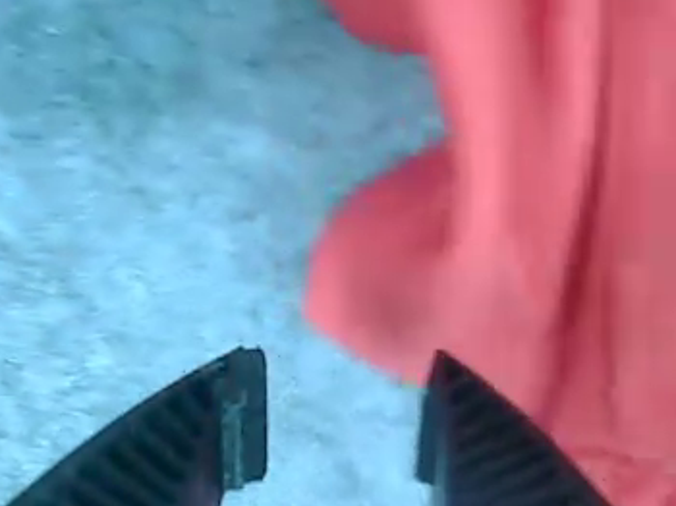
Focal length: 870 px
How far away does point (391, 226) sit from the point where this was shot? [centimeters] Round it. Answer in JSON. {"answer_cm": 16}
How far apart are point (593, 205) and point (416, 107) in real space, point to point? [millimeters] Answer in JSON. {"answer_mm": 38}
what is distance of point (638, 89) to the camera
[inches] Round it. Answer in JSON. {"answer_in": 6}
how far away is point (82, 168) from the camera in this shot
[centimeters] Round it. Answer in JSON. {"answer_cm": 16}
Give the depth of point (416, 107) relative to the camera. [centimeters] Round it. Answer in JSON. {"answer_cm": 15}
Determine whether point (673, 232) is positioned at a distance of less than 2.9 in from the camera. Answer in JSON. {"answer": false}
